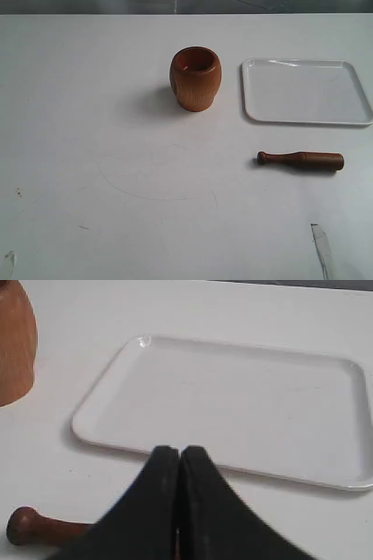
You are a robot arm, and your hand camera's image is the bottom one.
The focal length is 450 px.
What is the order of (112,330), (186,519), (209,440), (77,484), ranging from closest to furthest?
1. (186,519)
2. (77,484)
3. (209,440)
4. (112,330)

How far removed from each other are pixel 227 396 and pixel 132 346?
5.53 inches

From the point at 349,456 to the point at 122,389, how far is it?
0.730 feet

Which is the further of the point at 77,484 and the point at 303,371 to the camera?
the point at 303,371

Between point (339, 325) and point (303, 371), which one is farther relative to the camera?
point (339, 325)

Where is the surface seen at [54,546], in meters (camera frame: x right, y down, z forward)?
(-0.089, 0.084, 0.314)

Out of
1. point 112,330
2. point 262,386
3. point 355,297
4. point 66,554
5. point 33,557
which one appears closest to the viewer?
point 66,554

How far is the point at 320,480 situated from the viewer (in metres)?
0.37

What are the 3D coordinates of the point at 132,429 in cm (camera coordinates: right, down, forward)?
(-4.9, 0.8, 41.5)

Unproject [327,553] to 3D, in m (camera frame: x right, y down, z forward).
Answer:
(0.094, 0.088, 0.321)

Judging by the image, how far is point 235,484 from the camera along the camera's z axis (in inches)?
14.45

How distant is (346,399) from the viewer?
459 millimetres

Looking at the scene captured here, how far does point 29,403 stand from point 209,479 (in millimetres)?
381

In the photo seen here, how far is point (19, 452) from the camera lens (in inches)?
15.35

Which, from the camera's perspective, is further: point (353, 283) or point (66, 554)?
point (353, 283)

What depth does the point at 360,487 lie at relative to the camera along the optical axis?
1.188 feet

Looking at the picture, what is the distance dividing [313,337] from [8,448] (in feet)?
1.23

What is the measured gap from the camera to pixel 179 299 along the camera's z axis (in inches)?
25.51

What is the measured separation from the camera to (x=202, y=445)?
400 millimetres

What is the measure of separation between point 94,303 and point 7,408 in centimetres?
25.0

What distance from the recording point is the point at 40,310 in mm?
609

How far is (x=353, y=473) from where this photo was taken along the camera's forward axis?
1.243 feet

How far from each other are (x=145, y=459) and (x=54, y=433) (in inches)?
3.55
